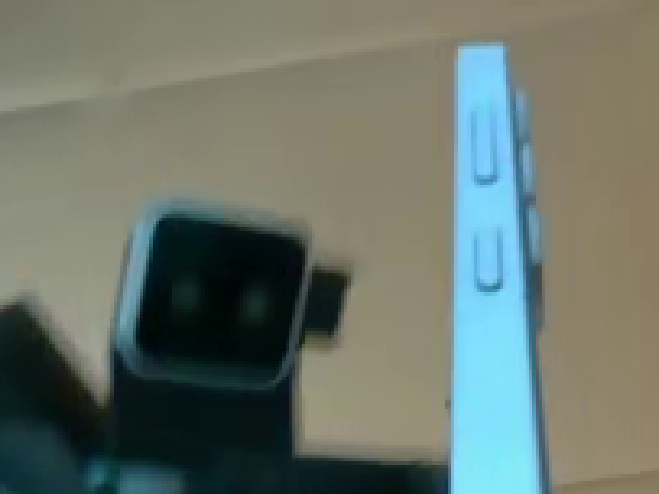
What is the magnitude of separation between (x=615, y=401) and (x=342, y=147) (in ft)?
0.993

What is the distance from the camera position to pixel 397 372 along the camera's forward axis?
2.819 feet

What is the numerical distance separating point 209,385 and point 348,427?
24.38 inches

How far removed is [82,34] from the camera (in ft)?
2.731

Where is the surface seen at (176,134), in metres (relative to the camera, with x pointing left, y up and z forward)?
(0.113, 0.084, 0.841)

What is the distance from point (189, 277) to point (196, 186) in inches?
23.00

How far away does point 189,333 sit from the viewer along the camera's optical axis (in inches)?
10.50

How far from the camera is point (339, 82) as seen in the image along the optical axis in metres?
0.825

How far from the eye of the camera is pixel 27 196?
0.857 metres

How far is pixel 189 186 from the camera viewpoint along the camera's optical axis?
2.780ft

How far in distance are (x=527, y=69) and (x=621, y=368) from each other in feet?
0.829

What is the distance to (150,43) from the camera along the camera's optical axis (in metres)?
0.830

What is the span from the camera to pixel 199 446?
0.858 ft

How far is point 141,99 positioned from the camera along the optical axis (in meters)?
0.838

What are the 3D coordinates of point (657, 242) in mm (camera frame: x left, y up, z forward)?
(-263, 4, 821)

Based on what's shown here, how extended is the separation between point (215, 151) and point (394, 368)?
0.729ft

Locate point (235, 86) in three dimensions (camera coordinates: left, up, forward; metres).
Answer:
(0.068, 0.121, 0.831)
